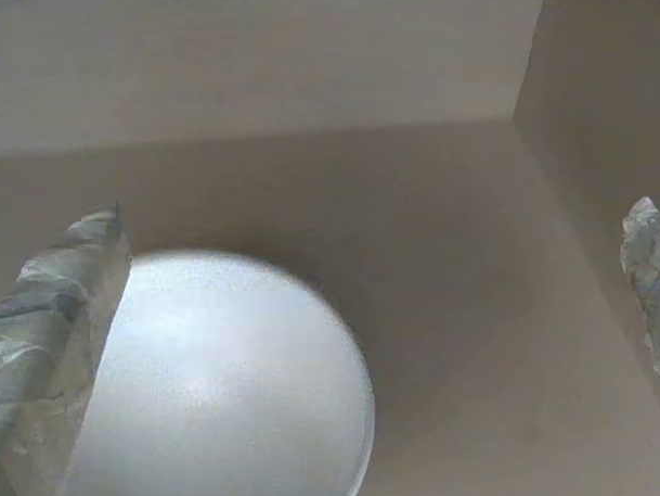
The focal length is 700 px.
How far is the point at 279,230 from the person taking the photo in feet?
1.099

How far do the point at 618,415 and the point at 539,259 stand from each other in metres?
0.082

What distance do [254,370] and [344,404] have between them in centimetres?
4.8

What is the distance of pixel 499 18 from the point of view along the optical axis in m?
0.353

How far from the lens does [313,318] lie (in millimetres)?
227

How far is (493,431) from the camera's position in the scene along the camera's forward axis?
0.258m

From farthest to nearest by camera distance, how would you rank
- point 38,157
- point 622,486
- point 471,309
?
point 38,157
point 471,309
point 622,486

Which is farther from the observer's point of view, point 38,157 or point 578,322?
point 38,157

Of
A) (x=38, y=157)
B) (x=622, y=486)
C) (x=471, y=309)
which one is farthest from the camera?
(x=38, y=157)

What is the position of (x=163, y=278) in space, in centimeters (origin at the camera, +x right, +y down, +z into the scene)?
(-5.8, 1.0, 24.1)

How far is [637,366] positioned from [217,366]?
167 mm

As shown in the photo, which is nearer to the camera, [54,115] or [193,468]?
[193,468]

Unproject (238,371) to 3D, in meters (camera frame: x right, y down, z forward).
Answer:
(-0.033, 0.044, 0.249)

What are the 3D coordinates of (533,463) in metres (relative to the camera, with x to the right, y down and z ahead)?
(0.073, 0.077, 0.249)

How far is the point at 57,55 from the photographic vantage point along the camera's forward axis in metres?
0.338

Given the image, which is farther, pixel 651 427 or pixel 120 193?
pixel 120 193

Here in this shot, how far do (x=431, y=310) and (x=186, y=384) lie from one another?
10.9 cm

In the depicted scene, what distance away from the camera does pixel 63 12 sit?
324mm

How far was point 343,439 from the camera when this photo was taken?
208 mm

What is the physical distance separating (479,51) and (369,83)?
59mm

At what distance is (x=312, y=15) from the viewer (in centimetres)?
34.1

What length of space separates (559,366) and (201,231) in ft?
0.563

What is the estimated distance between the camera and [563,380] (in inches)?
10.78
